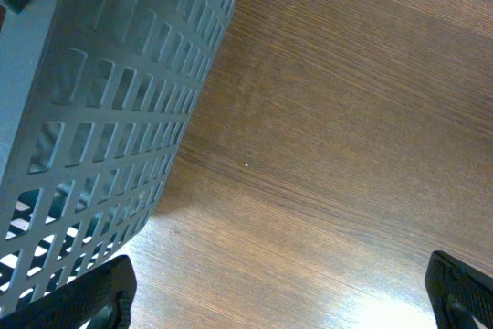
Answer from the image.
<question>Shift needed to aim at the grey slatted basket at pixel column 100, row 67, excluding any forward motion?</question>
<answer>9.4 cm left, then 5.1 cm up</answer>
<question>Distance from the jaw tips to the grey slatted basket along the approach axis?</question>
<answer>8.8 cm</answer>
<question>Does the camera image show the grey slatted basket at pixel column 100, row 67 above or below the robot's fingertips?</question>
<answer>above</answer>
